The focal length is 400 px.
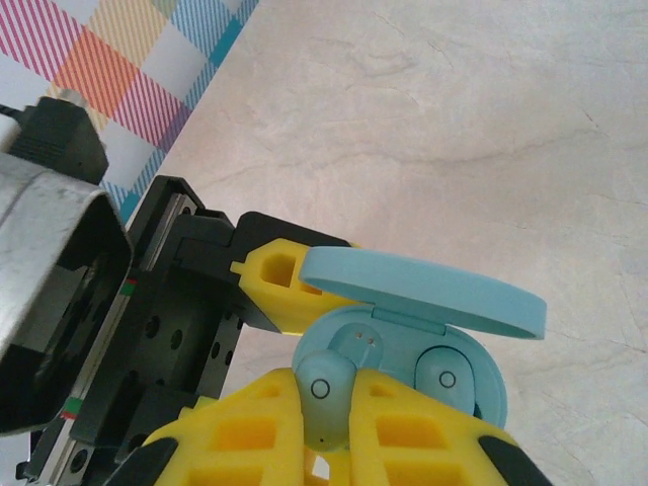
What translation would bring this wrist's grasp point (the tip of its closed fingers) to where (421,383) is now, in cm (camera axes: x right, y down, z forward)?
(2.6, 0.2, 1.4)

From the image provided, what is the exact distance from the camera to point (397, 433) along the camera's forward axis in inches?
2.77

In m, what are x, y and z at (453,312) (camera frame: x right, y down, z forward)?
(0.029, 0.015, 0.086)

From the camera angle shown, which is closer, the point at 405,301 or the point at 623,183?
the point at 405,301

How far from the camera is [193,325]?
5.53 inches

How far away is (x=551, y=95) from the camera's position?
0.372 metres

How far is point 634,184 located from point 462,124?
0.158 m

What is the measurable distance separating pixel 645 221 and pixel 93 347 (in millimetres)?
378

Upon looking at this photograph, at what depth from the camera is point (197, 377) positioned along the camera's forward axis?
0.147 metres

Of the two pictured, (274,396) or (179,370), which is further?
(179,370)

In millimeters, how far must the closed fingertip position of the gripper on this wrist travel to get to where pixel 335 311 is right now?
31

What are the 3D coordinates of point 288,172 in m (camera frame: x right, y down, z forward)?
(-0.039, -0.090, 0.498)

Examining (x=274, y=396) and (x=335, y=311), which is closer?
(x=274, y=396)

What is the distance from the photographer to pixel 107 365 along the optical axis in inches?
4.26

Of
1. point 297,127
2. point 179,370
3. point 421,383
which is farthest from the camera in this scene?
point 297,127

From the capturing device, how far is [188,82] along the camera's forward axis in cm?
66.9

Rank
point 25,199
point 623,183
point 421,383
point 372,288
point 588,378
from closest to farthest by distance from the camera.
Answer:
point 25,199
point 372,288
point 421,383
point 588,378
point 623,183

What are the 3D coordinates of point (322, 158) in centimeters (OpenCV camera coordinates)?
(0.4, -10.3, 47.9)

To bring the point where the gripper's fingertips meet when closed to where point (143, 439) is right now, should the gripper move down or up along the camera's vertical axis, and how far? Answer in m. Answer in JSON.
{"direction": "down", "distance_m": 0.019}

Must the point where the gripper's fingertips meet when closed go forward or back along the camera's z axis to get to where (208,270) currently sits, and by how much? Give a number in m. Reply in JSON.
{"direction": "forward", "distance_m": 0.028}

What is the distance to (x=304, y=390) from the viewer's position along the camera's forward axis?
85 mm

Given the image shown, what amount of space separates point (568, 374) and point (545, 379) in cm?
1.7

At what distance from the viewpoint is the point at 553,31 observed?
0.389 m

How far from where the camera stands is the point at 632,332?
0.961 feet

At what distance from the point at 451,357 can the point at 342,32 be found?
20.54 inches

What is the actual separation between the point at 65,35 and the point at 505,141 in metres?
0.558

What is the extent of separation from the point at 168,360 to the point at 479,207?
1.065 feet
